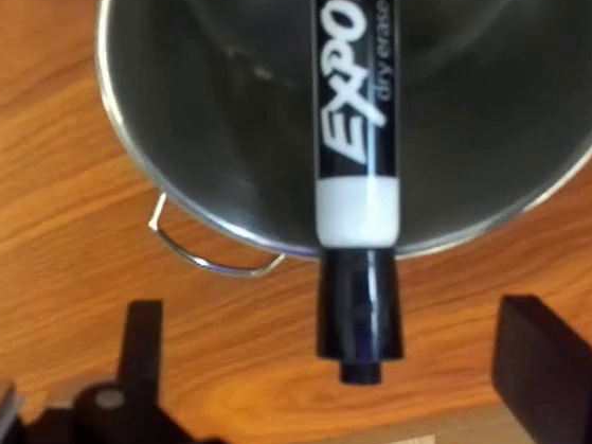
In terms of distance from the camera, by what margin does point <59, 400> exceed the marker at <358, 77>? I need it in centimeters. Answer in JSON. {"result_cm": 17.9}
Tell me how far into the scene point <213, 131> sits, measured from the camera. I need it in centimeters. Answer in JSON. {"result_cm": 19.4}
Point <388, 299> — depth? I need it in centimeters. Answer in JSON. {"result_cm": 15.6}
What is the distance between the camera and point <184, 151>? I need it in centimeters. Answer in JSON. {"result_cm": 18.2}
How far into the scene is point <502, 141>, counting from the camera? I need it in centimeters. Answer in JSON. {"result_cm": 18.3}
how about point <236, 130>, is it farther than 10 centimeters from the camera
Answer in JSON. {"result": true}
